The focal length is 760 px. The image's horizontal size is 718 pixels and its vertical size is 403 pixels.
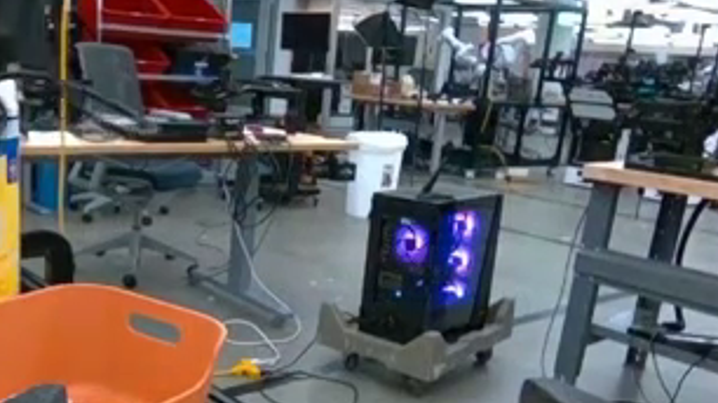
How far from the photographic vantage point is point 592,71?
18.078 ft

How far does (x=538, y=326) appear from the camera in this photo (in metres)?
3.307

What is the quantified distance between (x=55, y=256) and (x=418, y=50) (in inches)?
182.04

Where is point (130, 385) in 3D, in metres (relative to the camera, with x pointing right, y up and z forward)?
(-0.160, -0.129, 0.509)

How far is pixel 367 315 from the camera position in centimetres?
264.3

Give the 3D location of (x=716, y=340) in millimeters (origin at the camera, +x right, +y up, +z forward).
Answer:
(1153, -469, 2706)

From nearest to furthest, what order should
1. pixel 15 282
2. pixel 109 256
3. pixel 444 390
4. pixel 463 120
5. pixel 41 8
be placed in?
1. pixel 41 8
2. pixel 15 282
3. pixel 444 390
4. pixel 109 256
5. pixel 463 120

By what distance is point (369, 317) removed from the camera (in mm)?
2638

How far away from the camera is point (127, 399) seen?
1.662 feet

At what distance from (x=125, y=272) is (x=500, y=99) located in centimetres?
300.9

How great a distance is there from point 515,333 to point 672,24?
3104 millimetres

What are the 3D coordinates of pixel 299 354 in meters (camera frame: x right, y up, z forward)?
(-0.219, -0.558, 2.734)

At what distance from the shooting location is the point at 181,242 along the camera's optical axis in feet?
12.613

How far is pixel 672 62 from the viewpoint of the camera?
17.442 feet

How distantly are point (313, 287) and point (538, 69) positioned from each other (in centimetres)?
267.8

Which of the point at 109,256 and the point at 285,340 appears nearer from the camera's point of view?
the point at 285,340

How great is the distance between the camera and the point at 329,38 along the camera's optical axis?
503.6cm

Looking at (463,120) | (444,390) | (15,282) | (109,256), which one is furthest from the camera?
(463,120)

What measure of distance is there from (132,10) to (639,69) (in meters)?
3.243

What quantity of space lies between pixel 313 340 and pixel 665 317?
1243 mm

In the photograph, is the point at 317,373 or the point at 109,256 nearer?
the point at 317,373

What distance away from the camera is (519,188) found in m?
5.388

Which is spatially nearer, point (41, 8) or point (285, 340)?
point (41, 8)
